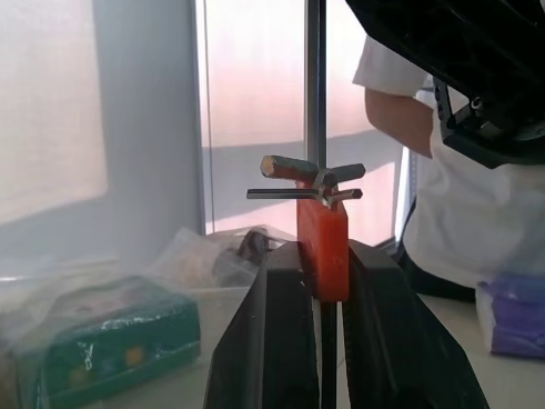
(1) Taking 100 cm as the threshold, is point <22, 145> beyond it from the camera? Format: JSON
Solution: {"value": false}
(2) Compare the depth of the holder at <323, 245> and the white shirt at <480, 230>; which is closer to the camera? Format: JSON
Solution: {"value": "holder"}
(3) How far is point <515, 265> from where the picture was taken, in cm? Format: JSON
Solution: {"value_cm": 58.0}
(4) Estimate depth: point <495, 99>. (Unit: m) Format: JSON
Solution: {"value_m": 0.140}
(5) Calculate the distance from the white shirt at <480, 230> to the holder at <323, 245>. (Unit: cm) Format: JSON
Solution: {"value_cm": 60.0}
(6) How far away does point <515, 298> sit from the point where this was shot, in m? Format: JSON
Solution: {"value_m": 0.535}
